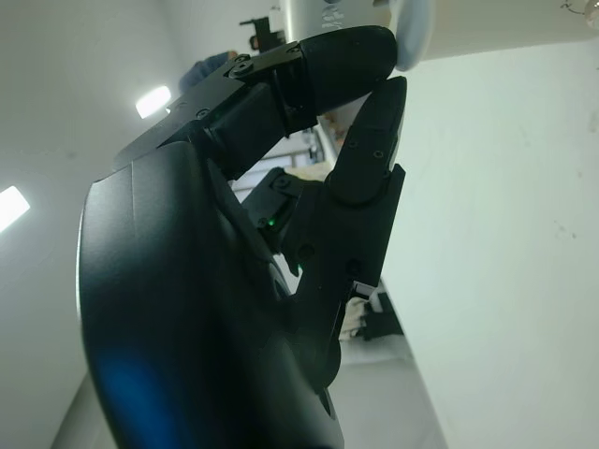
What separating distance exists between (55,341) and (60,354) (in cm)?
11.1

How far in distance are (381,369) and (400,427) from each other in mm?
300

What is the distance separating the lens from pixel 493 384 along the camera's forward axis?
312 mm

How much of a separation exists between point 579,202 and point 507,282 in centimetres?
11.0

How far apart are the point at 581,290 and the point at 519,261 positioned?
54mm

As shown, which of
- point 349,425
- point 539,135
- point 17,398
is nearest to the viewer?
point 539,135

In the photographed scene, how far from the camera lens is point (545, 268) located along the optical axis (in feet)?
0.68

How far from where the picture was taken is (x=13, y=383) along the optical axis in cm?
170.4

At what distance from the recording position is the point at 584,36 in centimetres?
11.7

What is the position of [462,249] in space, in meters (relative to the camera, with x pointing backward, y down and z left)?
(-0.315, 0.037, -0.193)

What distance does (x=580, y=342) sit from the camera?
0.610 ft

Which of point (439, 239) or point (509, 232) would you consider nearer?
point (509, 232)

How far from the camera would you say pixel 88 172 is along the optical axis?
2.37 meters

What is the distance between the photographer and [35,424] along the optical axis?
1787 millimetres

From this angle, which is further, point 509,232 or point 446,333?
point 446,333

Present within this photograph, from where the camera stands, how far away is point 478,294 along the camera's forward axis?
11.88 inches

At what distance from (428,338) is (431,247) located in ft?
0.64

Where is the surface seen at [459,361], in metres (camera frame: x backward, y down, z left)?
(-0.385, 0.201, -0.232)

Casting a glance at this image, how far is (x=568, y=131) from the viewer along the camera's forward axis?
166 millimetres

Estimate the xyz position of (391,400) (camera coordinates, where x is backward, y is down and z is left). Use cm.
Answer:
(-137.5, 91.3, -49.3)

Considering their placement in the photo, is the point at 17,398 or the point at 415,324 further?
the point at 17,398

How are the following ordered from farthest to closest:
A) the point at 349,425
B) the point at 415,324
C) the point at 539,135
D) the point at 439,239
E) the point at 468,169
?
1. the point at 349,425
2. the point at 415,324
3. the point at 439,239
4. the point at 468,169
5. the point at 539,135

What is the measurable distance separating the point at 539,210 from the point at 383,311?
180.5 cm
